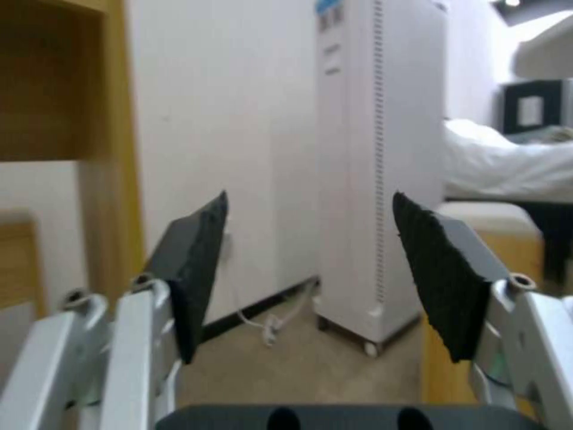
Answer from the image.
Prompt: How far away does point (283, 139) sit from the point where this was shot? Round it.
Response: 145 cm.

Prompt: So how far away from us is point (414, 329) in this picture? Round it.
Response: 119 cm.

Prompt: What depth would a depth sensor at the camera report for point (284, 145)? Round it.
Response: 146 cm.

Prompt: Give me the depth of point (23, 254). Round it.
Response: 42 cm.

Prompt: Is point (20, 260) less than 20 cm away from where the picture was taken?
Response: Nope.

